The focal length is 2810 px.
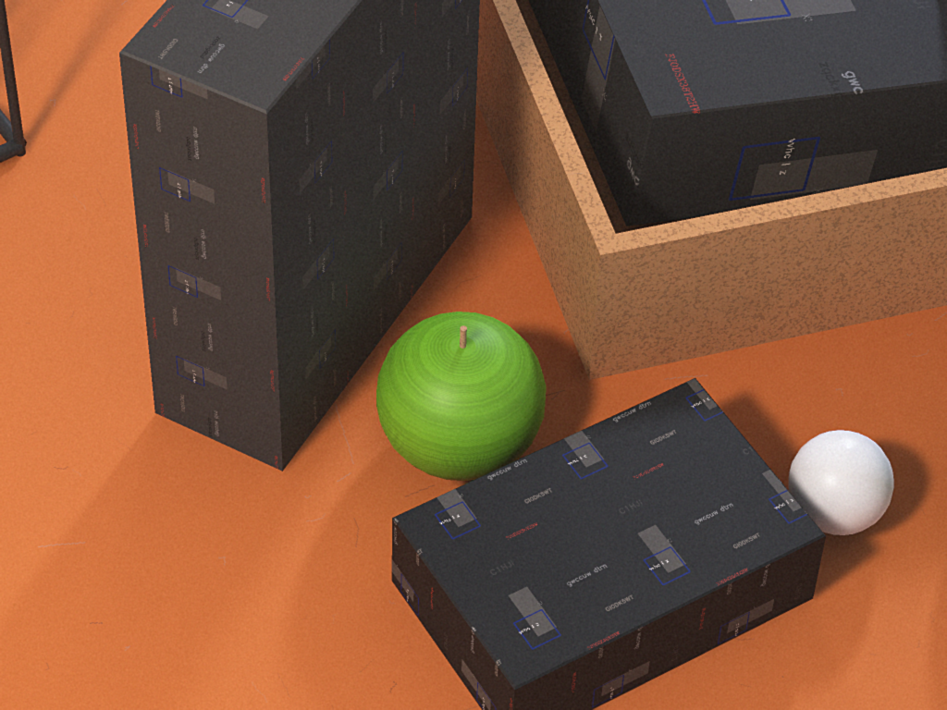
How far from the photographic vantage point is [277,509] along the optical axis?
107.7 centimetres

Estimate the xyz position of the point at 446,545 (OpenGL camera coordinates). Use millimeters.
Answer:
(-10, -69, -1016)

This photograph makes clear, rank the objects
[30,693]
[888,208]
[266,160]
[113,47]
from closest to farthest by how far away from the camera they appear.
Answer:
1. [266,160]
2. [30,693]
3. [888,208]
4. [113,47]

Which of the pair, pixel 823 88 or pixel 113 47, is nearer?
pixel 823 88

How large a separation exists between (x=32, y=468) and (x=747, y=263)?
289mm

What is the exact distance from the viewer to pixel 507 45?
114.4 cm

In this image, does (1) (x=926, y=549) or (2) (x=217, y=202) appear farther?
(1) (x=926, y=549)

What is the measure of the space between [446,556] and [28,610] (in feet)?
0.53

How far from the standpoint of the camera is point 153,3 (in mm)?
1254

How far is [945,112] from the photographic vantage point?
115.1cm

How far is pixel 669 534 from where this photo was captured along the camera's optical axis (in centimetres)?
102.2

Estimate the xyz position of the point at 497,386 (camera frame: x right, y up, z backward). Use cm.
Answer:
(0.9, -1.2, -104.7)

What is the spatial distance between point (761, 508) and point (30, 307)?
0.31 m

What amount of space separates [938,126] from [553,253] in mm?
169

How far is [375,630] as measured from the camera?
41.04 inches

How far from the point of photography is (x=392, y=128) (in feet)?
3.44

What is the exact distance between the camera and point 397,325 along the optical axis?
113.7 cm

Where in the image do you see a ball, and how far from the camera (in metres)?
[842,482], 1.047 metres
